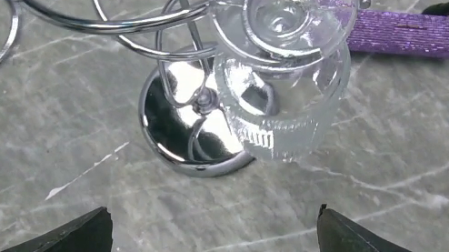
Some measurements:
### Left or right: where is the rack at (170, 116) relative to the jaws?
Left.

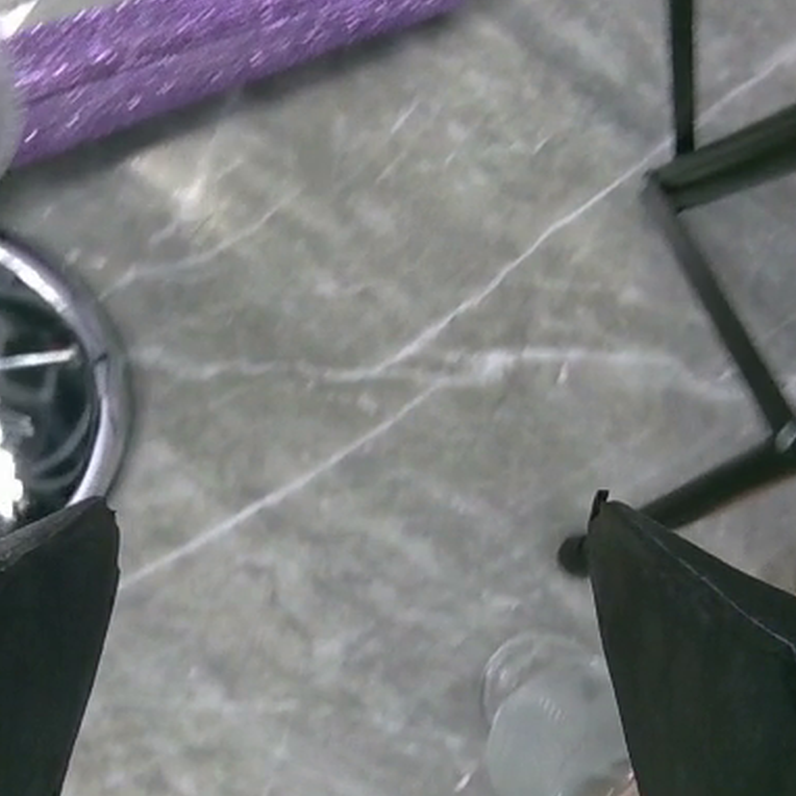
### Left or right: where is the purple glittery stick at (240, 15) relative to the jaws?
Left.

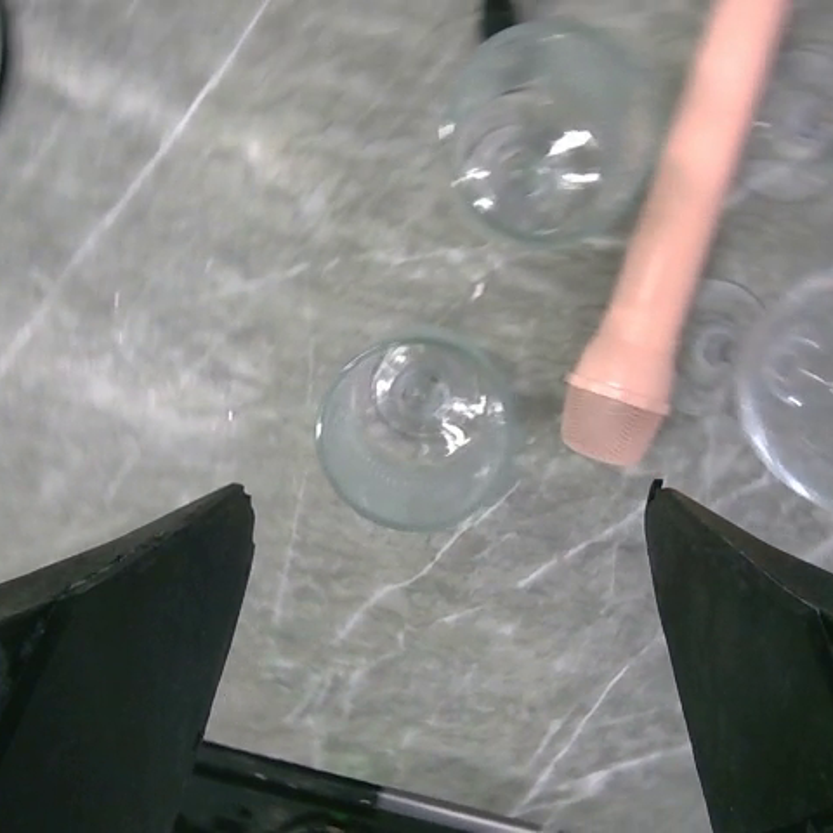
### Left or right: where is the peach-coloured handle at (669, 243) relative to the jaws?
Right.

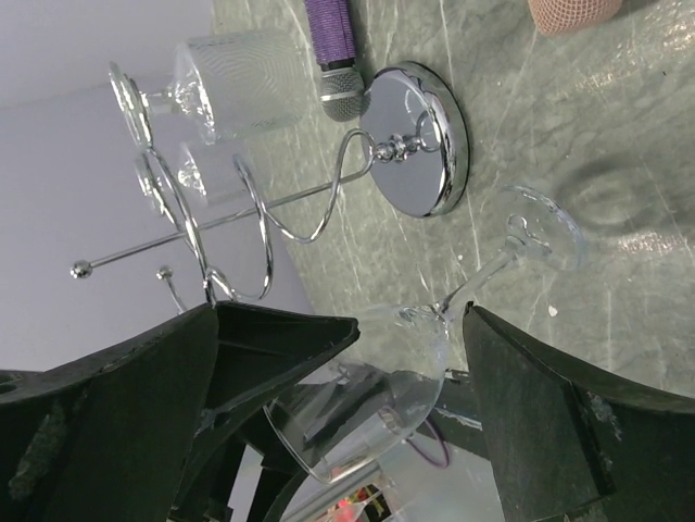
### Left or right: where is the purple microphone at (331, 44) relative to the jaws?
Left.

